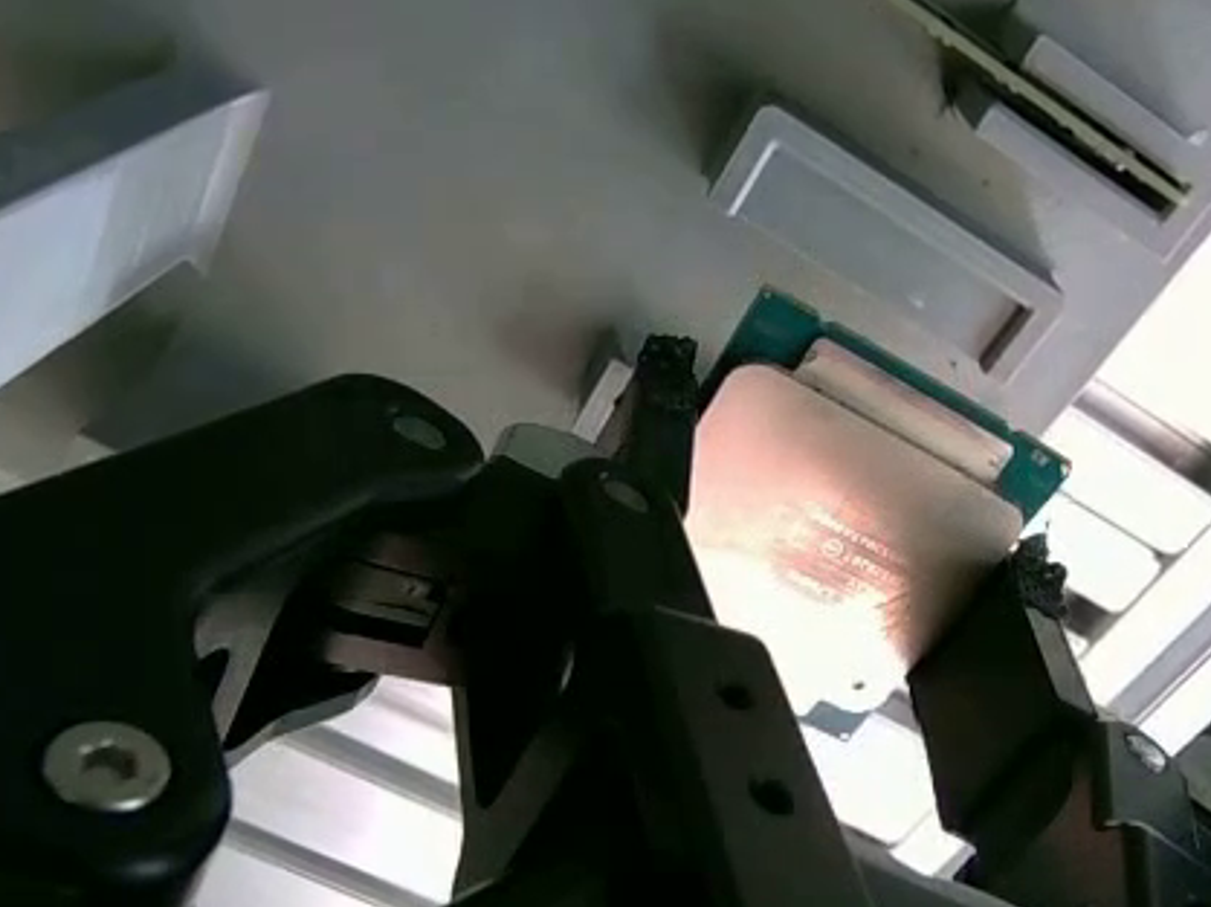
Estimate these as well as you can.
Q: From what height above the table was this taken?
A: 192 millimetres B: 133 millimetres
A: A: 192 millimetres
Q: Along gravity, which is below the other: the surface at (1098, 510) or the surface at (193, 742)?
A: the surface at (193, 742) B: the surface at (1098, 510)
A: B: the surface at (1098, 510)
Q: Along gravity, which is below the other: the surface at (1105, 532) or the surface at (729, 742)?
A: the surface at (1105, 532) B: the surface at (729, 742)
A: A: the surface at (1105, 532)
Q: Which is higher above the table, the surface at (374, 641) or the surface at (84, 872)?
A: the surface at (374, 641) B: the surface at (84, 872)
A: B: the surface at (84, 872)
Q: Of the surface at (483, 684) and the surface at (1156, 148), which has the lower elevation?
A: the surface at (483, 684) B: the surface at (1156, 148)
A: B: the surface at (1156, 148)
